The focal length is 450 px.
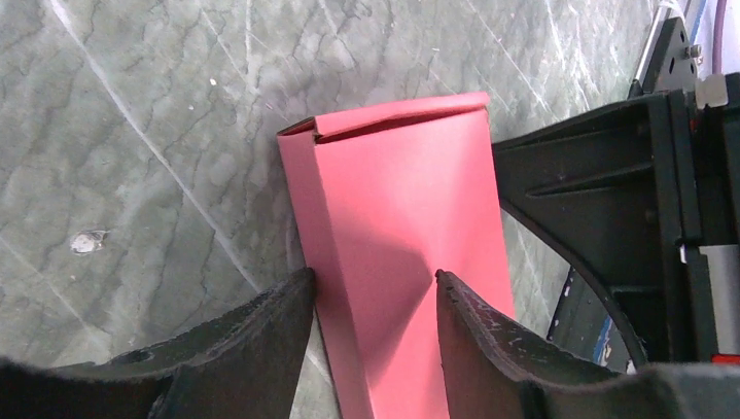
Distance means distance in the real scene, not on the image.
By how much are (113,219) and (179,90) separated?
40mm

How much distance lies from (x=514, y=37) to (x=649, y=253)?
0.439 feet

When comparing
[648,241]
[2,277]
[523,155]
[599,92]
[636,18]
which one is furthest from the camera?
[636,18]

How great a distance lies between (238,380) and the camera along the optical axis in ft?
0.269

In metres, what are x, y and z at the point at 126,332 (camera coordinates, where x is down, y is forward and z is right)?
(0.033, 0.120, -0.065)

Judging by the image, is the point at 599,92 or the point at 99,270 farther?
the point at 599,92

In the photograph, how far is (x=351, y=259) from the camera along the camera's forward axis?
0.439ft

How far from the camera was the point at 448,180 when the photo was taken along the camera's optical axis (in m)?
0.157

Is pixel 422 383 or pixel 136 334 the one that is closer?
pixel 136 334

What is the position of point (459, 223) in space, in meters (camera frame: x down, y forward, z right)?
(0.005, 0.160, 0.033)

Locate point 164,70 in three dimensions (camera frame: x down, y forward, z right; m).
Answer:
(-0.038, 0.124, -0.056)

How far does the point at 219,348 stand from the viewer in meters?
0.081

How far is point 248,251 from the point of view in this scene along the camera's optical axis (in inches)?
5.52

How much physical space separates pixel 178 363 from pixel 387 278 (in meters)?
0.079

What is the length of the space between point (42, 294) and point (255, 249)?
55 millimetres

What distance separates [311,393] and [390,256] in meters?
0.059

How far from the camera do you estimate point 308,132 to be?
4.97 inches

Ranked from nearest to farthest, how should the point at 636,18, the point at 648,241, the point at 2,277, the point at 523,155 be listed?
the point at 2,277 < the point at 648,241 < the point at 523,155 < the point at 636,18

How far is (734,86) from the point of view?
0.375 feet

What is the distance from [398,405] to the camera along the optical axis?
0.147 metres

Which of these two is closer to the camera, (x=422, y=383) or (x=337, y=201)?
(x=337, y=201)

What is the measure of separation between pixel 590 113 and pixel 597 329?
0.197m

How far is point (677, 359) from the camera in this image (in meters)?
0.123
